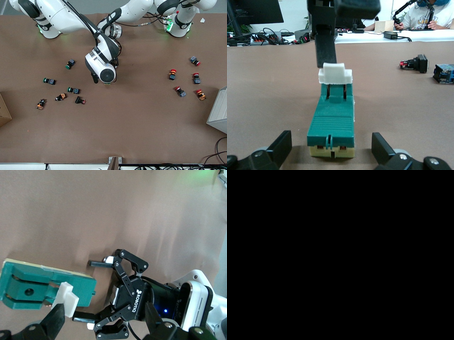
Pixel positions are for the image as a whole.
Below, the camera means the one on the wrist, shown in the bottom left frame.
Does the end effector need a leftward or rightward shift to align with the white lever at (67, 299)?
left

